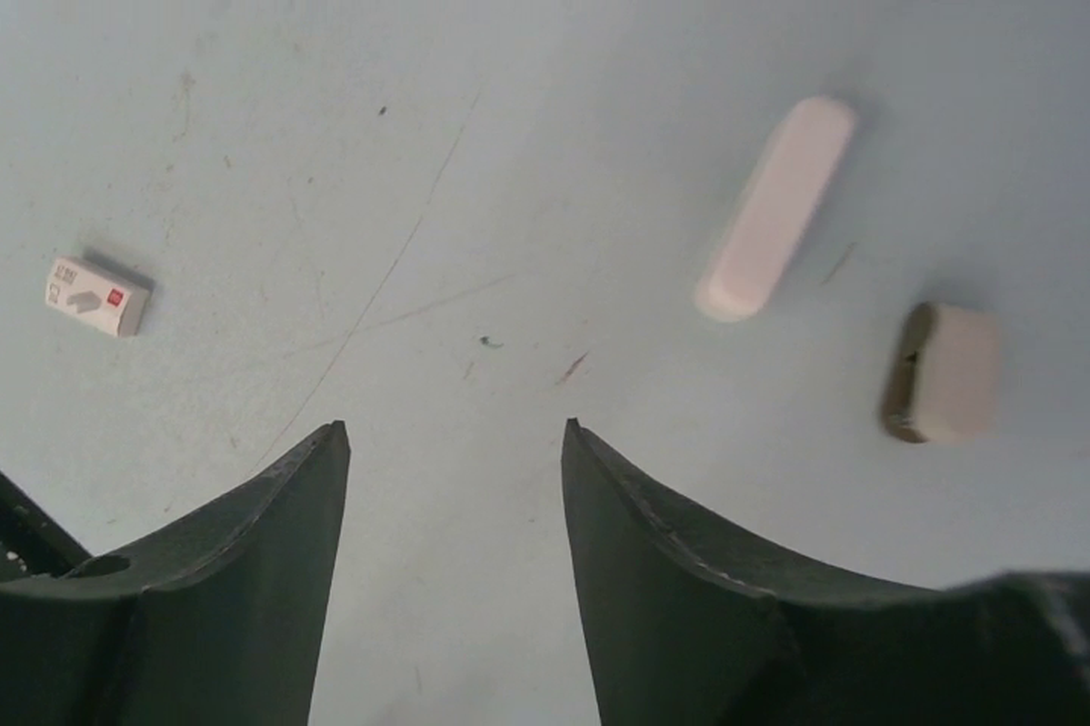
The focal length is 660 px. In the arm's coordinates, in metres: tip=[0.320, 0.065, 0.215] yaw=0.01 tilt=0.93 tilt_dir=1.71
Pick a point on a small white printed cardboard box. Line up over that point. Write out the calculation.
Small white printed cardboard box: pixel (91, 294)
Spot straight below the gripper: (521, 404)
Offset right in the picture ≈ -0.246 m
Offset up in the picture ≈ 0.062 m
Picture right, in the arm's axes = (cos(yaw), sin(yaw)) = (cos(0.01), sin(0.01)) = (1.000, 0.010)
Picture up, in the arm's axes = (-sin(yaw), cos(yaw)) = (-0.010, 1.000)
Move = offset right × picture right + offset up × picture up = -0.246 × (1.000, 0.010) + 0.062 × (-0.010, 1.000) = (-0.247, 0.060) m
New position = tip + move = (0.320, 0.065) + (-0.247, 0.060) = (0.073, 0.125) m
Length of the move = √((-0.247)² + 0.060²) = 0.254 m
Lined up already (within 0.02 m)? 0.254 ≥ 0.02, so no
